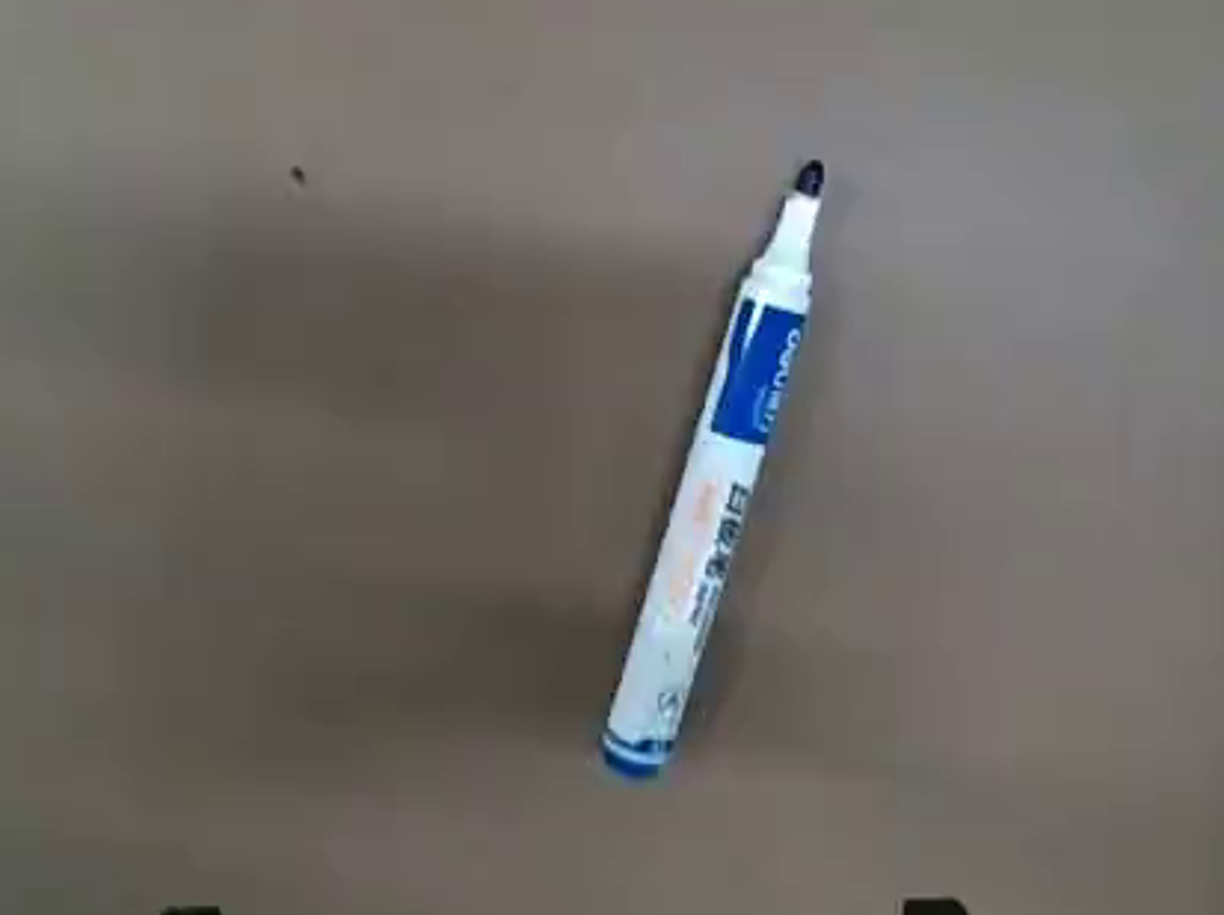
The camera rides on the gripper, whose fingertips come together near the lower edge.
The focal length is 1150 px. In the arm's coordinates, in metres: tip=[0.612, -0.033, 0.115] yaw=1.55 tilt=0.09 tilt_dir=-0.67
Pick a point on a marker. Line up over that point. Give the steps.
Marker: pixel (775, 294)
Where the gripper would land: (625, 673)
Offset right in the image ≈ 0.031 m
Offset up in the image ≈ 0.082 m
Image right, in the arm's axes = (cos(yaw), sin(yaw)) = (cos(1.55), sin(1.55)) = (0.021, 1.000)
Image up, in the arm's axes = (-sin(yaw), cos(yaw)) = (-1.000, 0.021)
Move = offset right · image right + offset up · image up = 0.031 · (0.021, 1.000) + 0.082 · (-1.000, 0.021) = (-0.081, 0.033) m
Goal = tip + move = (0.612, -0.033) + (-0.081, 0.033) = (0.531, 0.000) m
Distance to move = √((-0.081)² + 0.033²) = 0.087 m
Lined up to begin with (within 0.02 m)? 0.087 ≥ 0.02, so no
